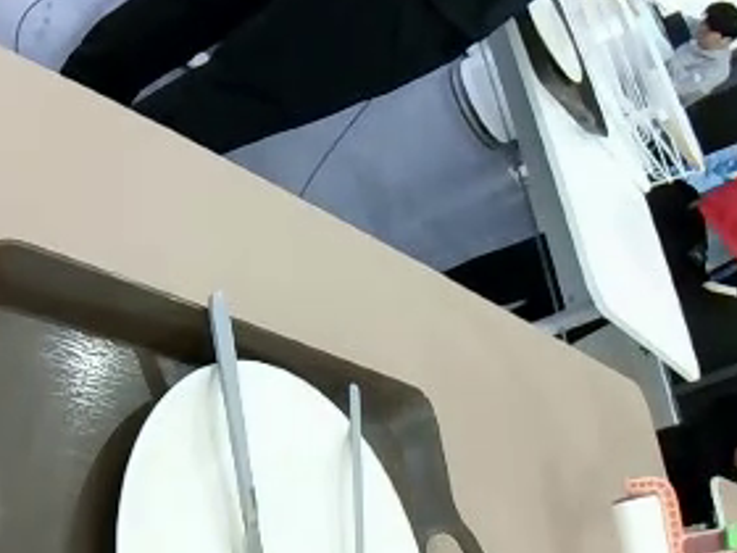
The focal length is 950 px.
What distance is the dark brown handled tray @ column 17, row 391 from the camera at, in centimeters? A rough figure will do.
I'd say 40 centimeters.
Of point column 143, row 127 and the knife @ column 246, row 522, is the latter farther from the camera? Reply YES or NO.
NO.
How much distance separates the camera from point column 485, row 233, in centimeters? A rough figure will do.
Around 350 centimeters.
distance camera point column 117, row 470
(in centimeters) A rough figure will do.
The camera is 43 centimeters from point column 117, row 470.
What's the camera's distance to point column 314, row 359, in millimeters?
It's roughly 563 millimeters from the lens.
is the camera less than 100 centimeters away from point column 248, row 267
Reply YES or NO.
YES.
